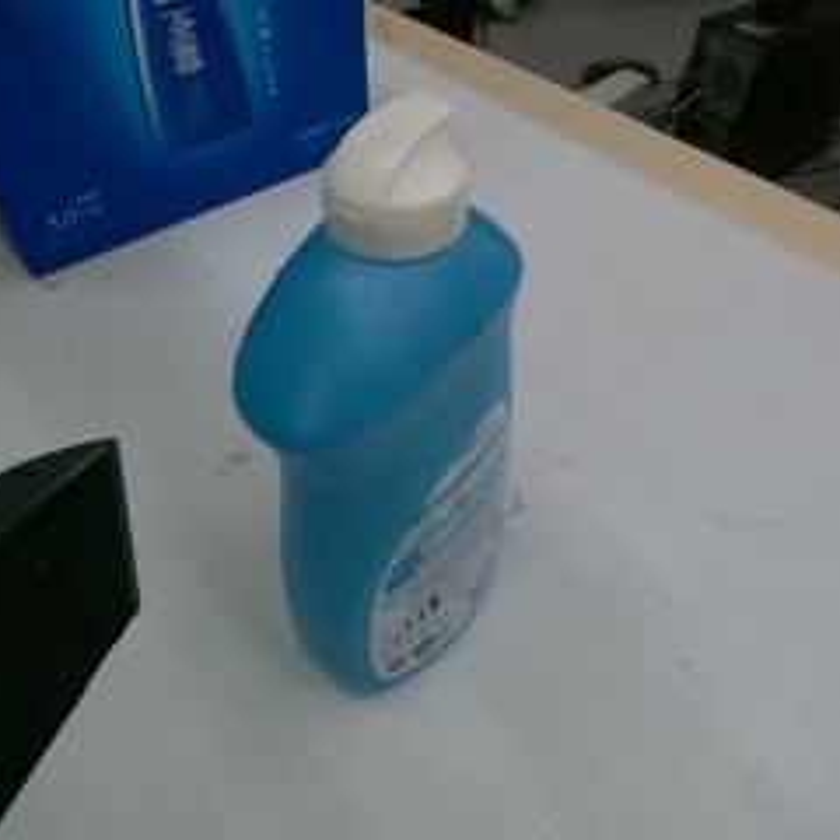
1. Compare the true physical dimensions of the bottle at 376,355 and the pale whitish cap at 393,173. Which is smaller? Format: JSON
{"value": "pale whitish cap"}
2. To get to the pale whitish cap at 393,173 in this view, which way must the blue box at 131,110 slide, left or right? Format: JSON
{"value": "right"}
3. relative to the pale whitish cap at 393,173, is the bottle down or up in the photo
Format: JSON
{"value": "down"}
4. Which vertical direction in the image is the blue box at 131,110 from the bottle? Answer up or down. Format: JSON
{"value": "up"}
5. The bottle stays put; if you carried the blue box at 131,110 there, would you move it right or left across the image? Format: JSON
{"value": "right"}
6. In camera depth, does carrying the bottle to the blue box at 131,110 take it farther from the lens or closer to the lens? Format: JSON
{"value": "farther"}
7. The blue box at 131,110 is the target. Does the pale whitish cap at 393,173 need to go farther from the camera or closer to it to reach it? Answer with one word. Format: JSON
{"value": "farther"}
